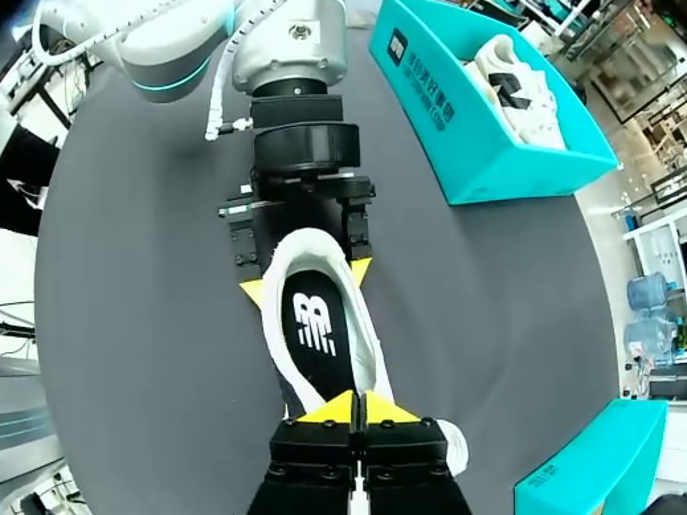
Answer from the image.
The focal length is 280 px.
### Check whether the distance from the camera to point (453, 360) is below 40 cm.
Yes

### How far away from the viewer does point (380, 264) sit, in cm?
Approx. 30.3 cm

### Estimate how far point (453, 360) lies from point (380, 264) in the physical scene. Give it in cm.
Approx. 13.8 cm

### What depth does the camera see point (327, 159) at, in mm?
Approx. 154 mm

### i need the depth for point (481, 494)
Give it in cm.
Approx. 22.9 cm

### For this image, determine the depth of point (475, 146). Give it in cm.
Approx. 26.0 cm

